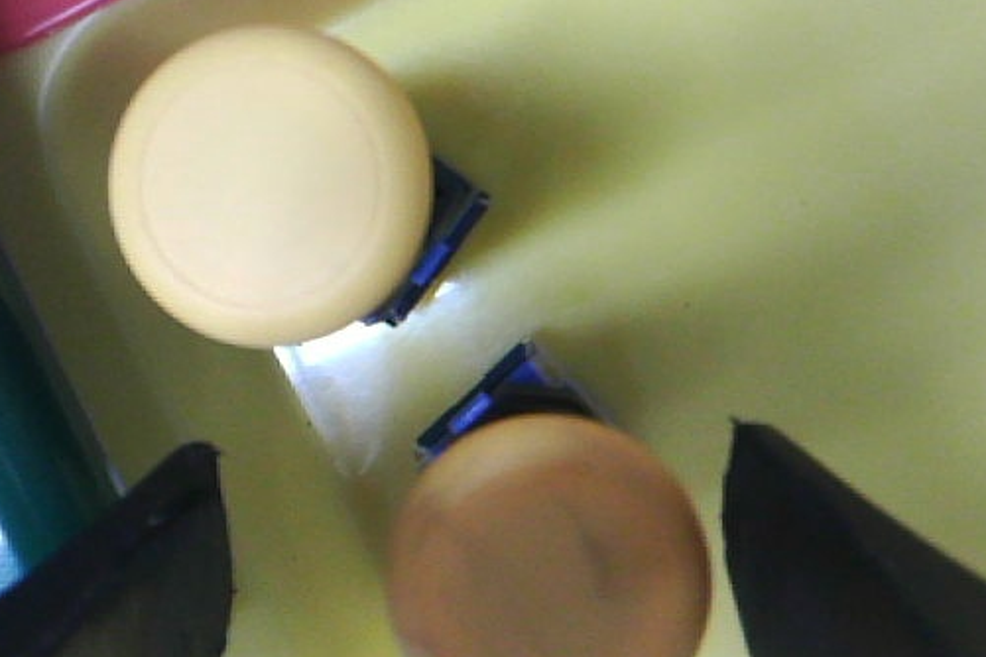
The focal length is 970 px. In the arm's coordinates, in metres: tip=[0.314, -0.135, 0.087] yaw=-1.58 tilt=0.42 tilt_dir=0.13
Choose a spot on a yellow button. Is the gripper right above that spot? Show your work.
Yellow button: at (272, 168)
Where the gripper would land: (491, 510)
Offset right in the image ≈ -0.024 m
Offset up in the image ≈ 0.042 m
Image right, in the arm's axes = (cos(yaw), sin(yaw)) = (cos(-1.58), sin(-1.58)) = (-0.009, -1.000)
Image up, in the arm's axes = (-sin(yaw), cos(yaw)) = (1.000, -0.009)
Move = offset right * image right + offset up * image up = -0.024 * (-0.009, -1.000) + 0.042 * (1.000, -0.009) = (0.042, 0.024) m
New position = tip + move = (0.314, -0.135) + (0.042, 0.024) = (0.356, -0.111) m
Distance to move = sqrt(0.042^2 + 0.024^2) = 0.048 m
Lined up (within 0.02 m)? 0.048 >= 0.02, so no
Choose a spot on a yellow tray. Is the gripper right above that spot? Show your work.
Yellow tray: at (754, 52)
Where the gripper would land: (491, 510)
Offset right in the image ≈ 0.049 m
Offset up in the image ≈ 0.071 m
Image right, in the arm's axes = (cos(yaw), sin(yaw)) = (cos(-1.58), sin(-1.58)) = (-0.009, -1.000)
Image up, in the arm's axes = (-sin(yaw), cos(yaw)) = (1.000, -0.009)
Move = offset right * image right + offset up * image up = 0.049 * (-0.009, -1.000) + 0.071 * (1.000, -0.009) = (0.071, -0.050) m
New position = tip + move = (0.314, -0.135) + (0.071, -0.050) = (0.385, -0.185) m
Distance to move = sqrt(0.071^2 + (-0.050)^2) = 0.087 m
Lined up (within 0.02 m)? 0.087 >= 0.02, so no
